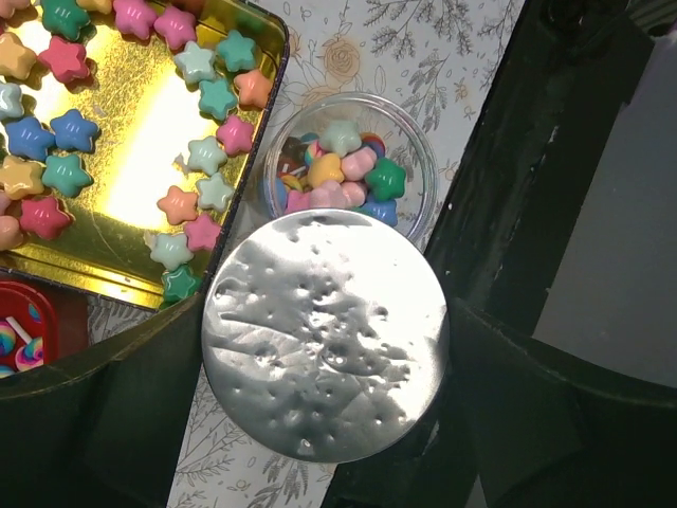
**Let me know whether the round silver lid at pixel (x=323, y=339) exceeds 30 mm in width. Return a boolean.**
true

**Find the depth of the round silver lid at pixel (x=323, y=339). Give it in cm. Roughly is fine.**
~13 cm

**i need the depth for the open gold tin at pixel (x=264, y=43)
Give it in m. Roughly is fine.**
~0.25 m

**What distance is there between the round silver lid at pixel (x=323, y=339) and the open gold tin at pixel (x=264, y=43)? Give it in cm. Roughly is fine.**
~20 cm

